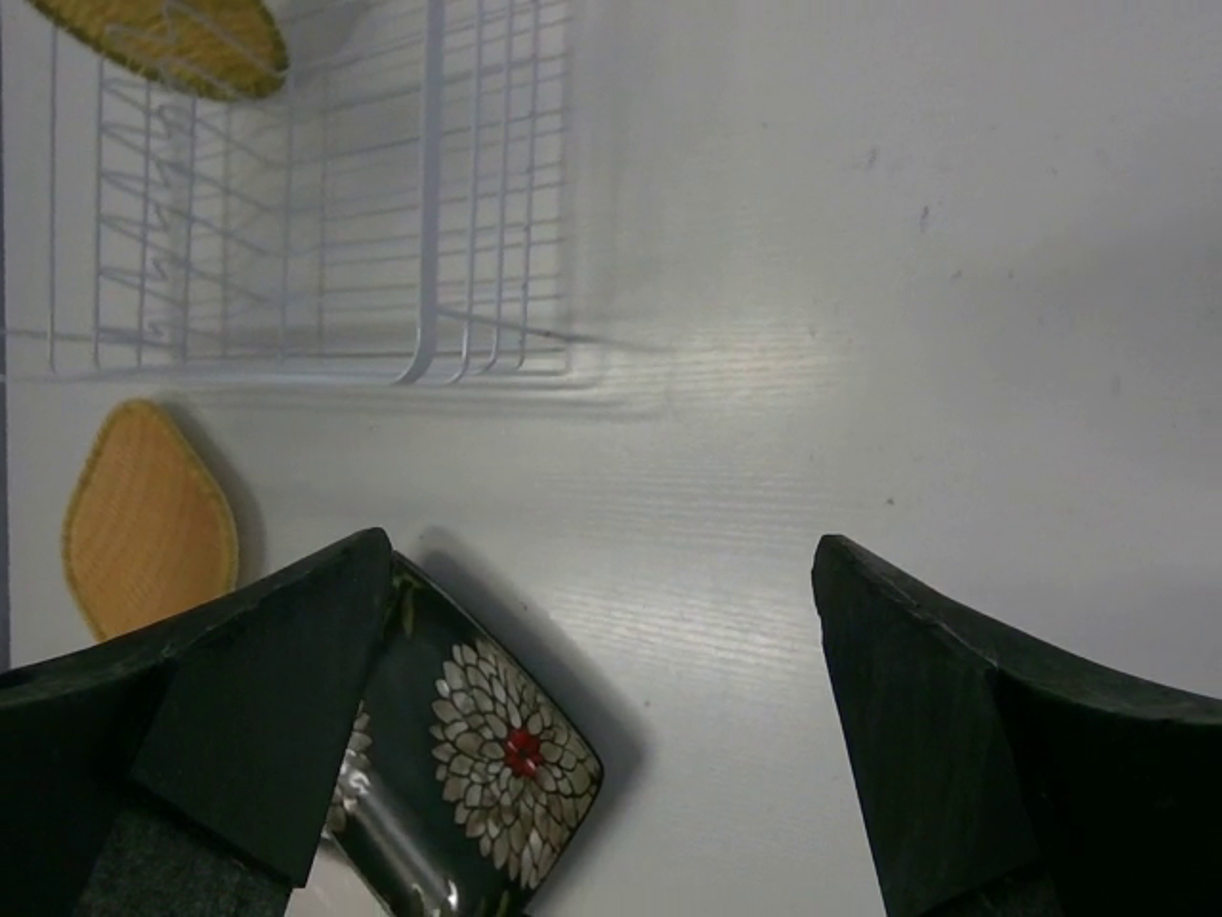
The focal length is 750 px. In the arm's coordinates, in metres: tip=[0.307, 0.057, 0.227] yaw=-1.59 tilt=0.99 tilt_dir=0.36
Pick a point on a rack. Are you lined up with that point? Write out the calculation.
Rack: pixel (350, 228)
Spot straight below the gripper: (859, 503)
Offset right in the picture ≈ -0.317 m
Offset up in the picture ≈ 0.170 m
Picture right, in the arm's axes = (cos(yaw), sin(yaw)) = (cos(-1.59), sin(-1.59)) = (-0.019, -1.000)
Picture up, in the arm's axes = (-sin(yaw), cos(yaw)) = (1.000, -0.019)
Move = offset right × picture right + offset up × picture up = -0.317 × (-0.019, -1.000) + 0.170 × (1.000, -0.019) = (0.176, 0.314) m
Target = tip + move = (0.307, 0.057) + (0.176, 0.314) = (0.483, 0.371) m
Length of the move = √(0.176² + 0.314²) = 0.360 m
Lined up (within 0.02 m)? 0.360 ≥ 0.02, so no
